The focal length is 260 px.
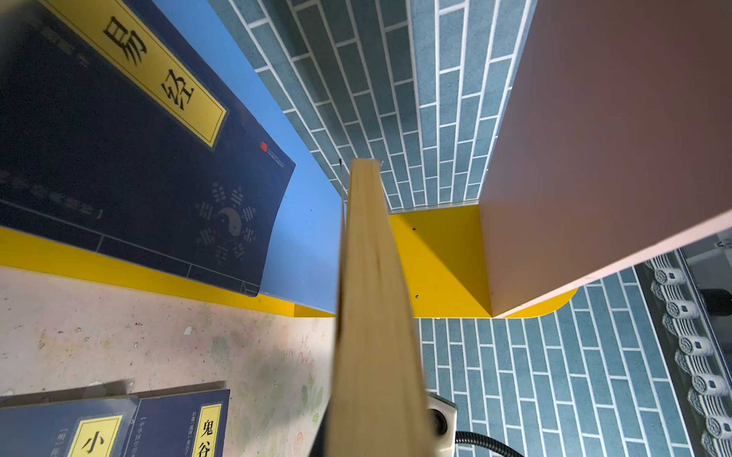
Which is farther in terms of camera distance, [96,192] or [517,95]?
[517,95]

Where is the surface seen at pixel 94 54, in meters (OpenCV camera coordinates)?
(-0.125, -0.088, 0.123)

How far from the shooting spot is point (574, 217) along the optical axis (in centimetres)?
17.0

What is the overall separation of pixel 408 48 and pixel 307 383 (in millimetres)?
663

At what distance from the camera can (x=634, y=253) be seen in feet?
0.40

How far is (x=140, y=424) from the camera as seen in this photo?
256mm

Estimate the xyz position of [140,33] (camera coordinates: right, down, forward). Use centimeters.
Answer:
(-11.7, -11.0, 14.0)

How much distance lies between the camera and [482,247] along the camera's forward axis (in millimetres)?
467

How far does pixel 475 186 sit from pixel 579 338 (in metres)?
0.47

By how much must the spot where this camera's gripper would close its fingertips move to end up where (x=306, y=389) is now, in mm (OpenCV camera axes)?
(-115, 255, 507)

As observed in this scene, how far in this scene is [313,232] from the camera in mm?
363

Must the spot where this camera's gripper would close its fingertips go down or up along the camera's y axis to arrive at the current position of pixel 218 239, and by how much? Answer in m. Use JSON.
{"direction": "up", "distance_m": 0.058}

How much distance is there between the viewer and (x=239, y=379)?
406 mm

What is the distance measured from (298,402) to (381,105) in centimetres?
61.7

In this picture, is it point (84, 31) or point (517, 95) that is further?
point (517, 95)

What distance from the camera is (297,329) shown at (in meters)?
0.58

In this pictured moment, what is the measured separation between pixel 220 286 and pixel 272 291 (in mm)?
78

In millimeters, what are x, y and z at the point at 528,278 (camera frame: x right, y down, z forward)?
(176, 28, 261)

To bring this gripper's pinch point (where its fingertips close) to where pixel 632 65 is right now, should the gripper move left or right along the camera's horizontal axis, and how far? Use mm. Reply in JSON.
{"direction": "right", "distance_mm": 126}

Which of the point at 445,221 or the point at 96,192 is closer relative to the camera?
the point at 96,192

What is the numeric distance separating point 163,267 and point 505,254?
0.36 meters

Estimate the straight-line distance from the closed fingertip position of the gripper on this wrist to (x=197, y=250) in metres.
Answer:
0.14

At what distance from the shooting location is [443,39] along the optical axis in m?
0.41

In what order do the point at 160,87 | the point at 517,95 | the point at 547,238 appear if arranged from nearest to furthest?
the point at 160,87, the point at 547,238, the point at 517,95

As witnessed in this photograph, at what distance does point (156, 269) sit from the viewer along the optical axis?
0.15 metres

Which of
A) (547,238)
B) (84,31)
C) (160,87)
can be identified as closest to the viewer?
(84,31)

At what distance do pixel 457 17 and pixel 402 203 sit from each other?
1.761ft
